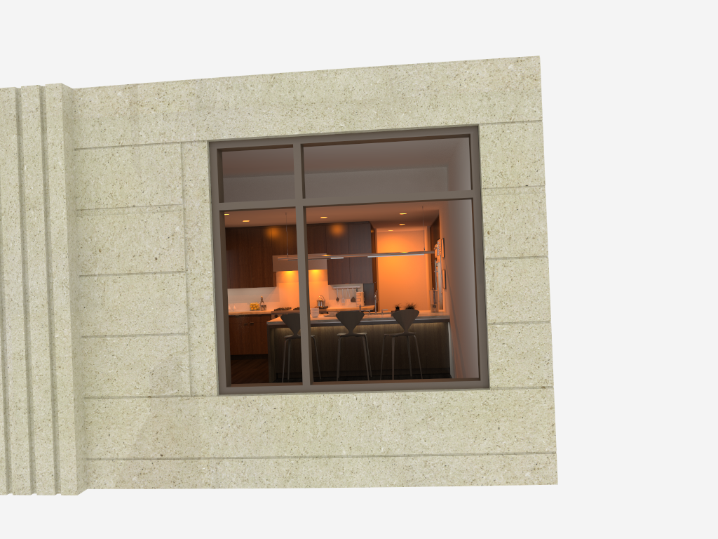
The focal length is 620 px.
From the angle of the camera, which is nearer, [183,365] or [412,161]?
[183,365]

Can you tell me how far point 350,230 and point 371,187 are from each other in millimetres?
3587

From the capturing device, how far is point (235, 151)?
274 inches

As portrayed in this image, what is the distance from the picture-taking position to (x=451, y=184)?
7880 millimetres

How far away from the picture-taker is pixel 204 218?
537cm

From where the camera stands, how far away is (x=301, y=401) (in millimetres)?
5260

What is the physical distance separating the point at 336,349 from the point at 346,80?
5135 mm

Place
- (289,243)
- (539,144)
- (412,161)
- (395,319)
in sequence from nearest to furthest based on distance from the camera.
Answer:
(539,144) < (412,161) < (395,319) < (289,243)

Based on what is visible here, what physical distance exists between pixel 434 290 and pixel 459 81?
16.4 feet

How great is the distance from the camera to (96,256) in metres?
5.45

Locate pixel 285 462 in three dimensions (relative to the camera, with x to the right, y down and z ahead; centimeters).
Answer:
(-63, 163, 527)

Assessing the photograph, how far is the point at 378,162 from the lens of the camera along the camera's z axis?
26.2ft

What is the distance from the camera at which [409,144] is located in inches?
274

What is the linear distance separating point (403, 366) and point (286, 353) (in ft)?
5.93

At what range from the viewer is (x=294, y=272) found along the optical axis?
41.3ft

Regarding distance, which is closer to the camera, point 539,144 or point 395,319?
point 539,144

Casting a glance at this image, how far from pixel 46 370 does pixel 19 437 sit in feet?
2.10

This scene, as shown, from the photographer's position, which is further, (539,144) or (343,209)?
(343,209)

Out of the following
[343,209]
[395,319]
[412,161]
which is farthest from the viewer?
[343,209]

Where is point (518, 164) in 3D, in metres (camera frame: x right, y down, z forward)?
(1.31, -0.86, 5.12)

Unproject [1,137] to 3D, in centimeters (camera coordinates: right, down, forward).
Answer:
(-309, -114, 539)

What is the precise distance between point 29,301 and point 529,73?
15.3 feet

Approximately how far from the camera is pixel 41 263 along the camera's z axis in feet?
17.5
